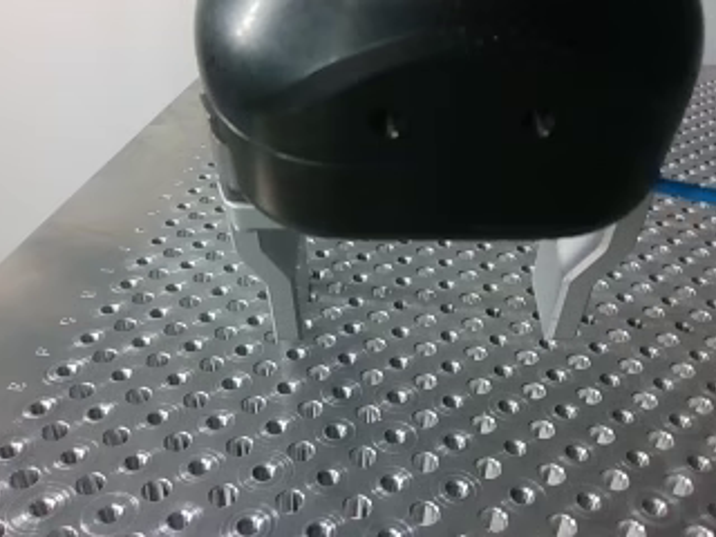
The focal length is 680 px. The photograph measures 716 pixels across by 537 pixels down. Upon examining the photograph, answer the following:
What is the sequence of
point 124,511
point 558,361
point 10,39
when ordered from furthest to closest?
point 10,39
point 558,361
point 124,511

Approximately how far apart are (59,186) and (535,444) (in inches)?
51.88

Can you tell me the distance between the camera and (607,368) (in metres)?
0.261

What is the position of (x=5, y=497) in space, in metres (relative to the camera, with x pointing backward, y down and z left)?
(-0.199, 0.067, 0.102)

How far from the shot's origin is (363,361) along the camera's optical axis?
0.853ft

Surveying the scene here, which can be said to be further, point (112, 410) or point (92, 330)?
point (92, 330)

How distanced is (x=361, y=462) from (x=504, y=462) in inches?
1.82

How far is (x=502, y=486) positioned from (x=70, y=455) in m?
0.135

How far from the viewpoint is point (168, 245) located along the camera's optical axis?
0.331m

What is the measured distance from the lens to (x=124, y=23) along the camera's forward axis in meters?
1.164

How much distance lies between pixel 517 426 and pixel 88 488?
0.139 metres

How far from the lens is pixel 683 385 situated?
0.830ft

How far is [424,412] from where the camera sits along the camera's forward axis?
23.6 centimetres

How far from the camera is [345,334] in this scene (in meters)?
0.274

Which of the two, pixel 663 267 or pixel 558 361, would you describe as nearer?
pixel 558 361

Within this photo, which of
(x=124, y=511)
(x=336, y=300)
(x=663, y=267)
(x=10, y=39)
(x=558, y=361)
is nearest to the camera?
(x=124, y=511)

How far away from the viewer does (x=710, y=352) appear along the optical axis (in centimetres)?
27.2

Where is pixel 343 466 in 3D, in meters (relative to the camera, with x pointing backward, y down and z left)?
(-0.213, 0.063, 0.005)

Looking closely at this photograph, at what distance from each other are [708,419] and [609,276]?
0.098m

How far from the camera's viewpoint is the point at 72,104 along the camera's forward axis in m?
1.252

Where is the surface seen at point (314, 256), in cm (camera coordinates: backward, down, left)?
(-32.8, -0.6, 2.1)

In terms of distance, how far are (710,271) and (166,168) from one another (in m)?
0.304

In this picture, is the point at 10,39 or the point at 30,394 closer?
the point at 30,394
